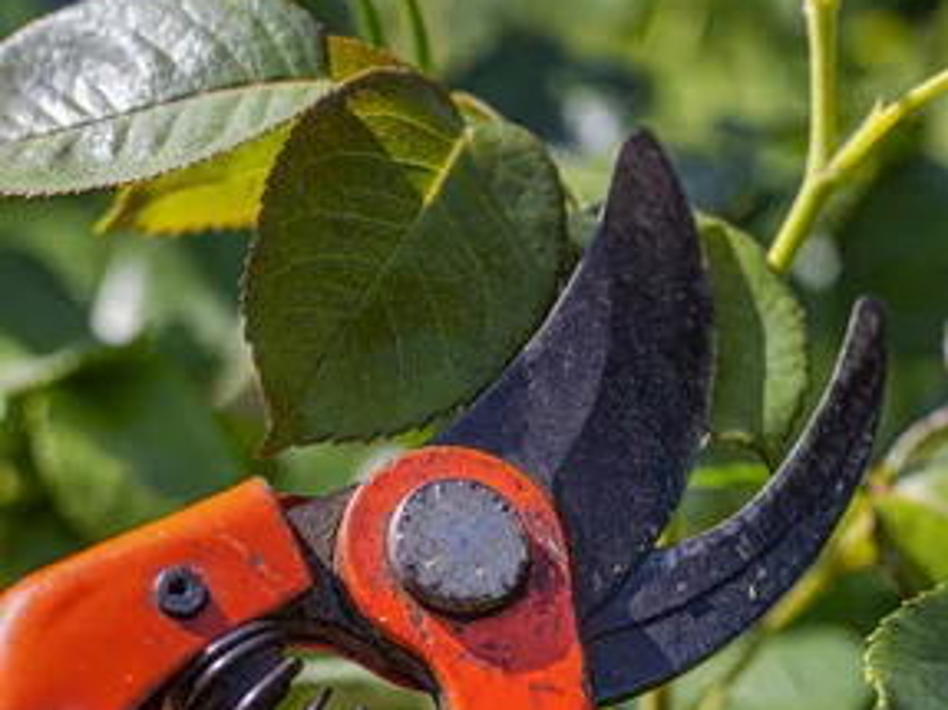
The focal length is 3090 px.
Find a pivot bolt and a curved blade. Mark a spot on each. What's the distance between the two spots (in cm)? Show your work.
Pivot bolt: pixel (460, 546), depth ~ 37.7 cm
Curved blade: pixel (612, 378), depth ~ 40.0 cm
Difference in the image plane ~ 2.6 cm
Depth difference = 40.0 - 37.7 = 2.3 cm
Total distance = sqrt(difference in the image plane**2 + depth difference**2) = sqrt(2.6**2 + 2.3**2) = 3.5 cm
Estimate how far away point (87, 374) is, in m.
0.526
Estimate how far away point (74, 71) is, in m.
0.400
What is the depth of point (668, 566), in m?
0.388
